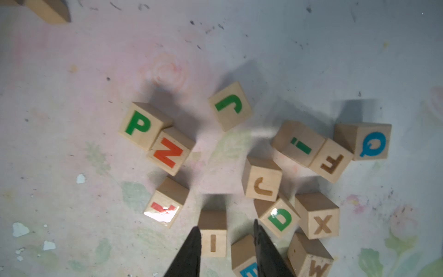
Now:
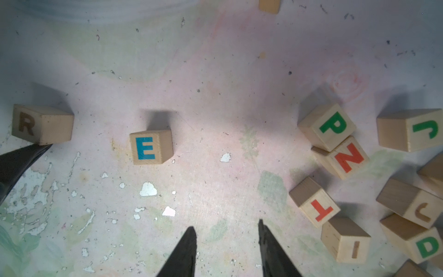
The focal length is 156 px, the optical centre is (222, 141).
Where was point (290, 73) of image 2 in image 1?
[108, 79]
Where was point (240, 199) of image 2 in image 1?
[111, 215]
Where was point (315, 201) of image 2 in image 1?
[154, 203]
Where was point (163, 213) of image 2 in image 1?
[44, 248]
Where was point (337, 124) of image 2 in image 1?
[140, 123]
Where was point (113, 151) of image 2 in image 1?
out of view
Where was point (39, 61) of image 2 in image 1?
out of view
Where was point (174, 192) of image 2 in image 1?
[45, 226]
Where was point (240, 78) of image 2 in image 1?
[62, 96]
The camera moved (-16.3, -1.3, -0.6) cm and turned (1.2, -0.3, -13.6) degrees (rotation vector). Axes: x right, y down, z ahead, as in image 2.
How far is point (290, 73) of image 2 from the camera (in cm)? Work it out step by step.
Same point in image 1: (108, 79)
Lens distortion: small
Without the rotation = (108, 79) rotated by (-1.2, 0.3, 13.6) degrees = (127, 58)
Parallax in x = 127 - 290 = -163 px
Pixels from centre = 127 - 222 = -95 px
Depth = (focal length * move right - pixels from centre * move ahead) / parallax = (156 * (-16.3) - (-95) * (-0.6)) / (-163) = (-2542.8 - 57) / (-163) = -2599.8 / (-163) = 15.9 cm
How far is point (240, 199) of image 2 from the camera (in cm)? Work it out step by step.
Same point in image 1: (111, 215)
Lens distortion: small, but non-square pixels can throw off triangulation
Depth ≈ 18.3 cm
